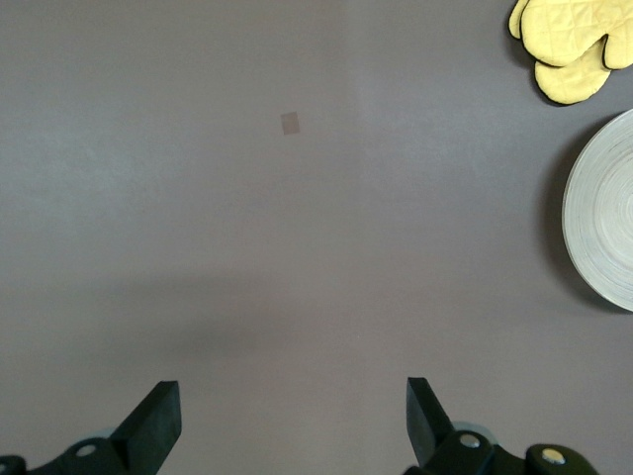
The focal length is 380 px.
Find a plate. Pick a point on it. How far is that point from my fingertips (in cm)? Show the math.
Where the fingertips would meet: at (295, 386), depth ≈ 16.4 cm
Plate: at (598, 192), depth ≈ 52.4 cm
Ahead = object depth − fingertip depth = 52.4 − 16.4 = 36.0 cm
Right of the fingertips ≈ 39.6 cm
Down from the fingertips ≈ -13.0 cm
Distance = √(ahead² + right² + down²) = √(36.0² + 39.6² + (-13.0)²) = 55.1 cm
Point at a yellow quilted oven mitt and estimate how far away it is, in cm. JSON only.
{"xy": [559, 29], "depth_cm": 49.9}
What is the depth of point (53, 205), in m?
0.56
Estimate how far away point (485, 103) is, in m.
0.54
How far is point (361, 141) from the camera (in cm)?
54.7
